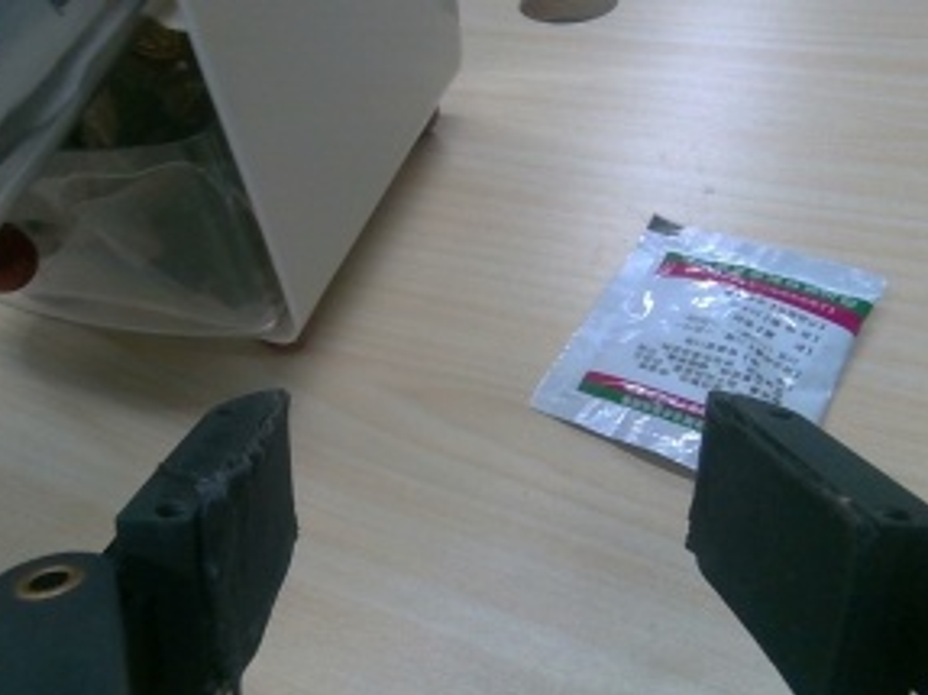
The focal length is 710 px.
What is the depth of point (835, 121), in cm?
26.2
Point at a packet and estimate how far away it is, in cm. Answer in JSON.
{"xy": [732, 315], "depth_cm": 19.6}
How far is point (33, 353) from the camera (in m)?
0.232
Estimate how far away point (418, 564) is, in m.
0.168
